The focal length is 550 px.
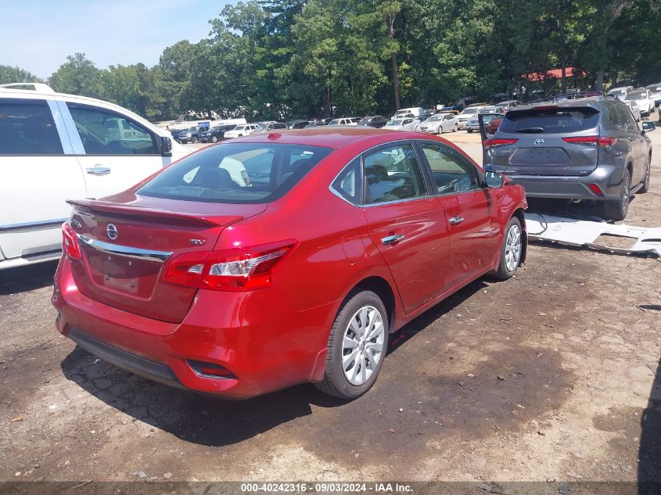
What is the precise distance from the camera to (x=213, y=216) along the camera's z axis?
290 cm

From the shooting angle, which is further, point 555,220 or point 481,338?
point 555,220

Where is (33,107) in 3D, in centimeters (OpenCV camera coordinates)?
(-312, -147, 576)

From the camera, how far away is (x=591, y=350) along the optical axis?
4180mm

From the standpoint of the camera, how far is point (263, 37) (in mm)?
60594

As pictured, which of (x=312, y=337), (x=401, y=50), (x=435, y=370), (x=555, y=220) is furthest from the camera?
(x=401, y=50)

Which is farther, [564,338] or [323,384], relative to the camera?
[564,338]

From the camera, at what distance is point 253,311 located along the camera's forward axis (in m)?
2.80

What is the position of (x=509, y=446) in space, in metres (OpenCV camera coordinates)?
(1.00, 1.11, 3.07)

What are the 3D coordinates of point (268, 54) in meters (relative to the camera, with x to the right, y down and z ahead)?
(-6.73, -21.03, 59.75)

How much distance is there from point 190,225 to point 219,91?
73.4m

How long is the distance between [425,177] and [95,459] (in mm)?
2933

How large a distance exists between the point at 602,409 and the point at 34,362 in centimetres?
403

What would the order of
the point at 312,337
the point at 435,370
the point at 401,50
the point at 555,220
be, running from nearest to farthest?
the point at 312,337
the point at 435,370
the point at 555,220
the point at 401,50

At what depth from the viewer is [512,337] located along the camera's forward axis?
447 centimetres

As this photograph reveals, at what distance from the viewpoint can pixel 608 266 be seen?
6.14 m

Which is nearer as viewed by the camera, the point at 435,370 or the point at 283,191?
the point at 283,191

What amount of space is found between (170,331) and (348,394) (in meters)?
1.20

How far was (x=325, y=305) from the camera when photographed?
3.15 meters

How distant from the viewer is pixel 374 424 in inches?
130

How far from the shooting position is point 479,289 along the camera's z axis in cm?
561

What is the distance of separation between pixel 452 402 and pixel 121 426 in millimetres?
2056

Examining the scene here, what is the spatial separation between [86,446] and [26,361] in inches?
57.2
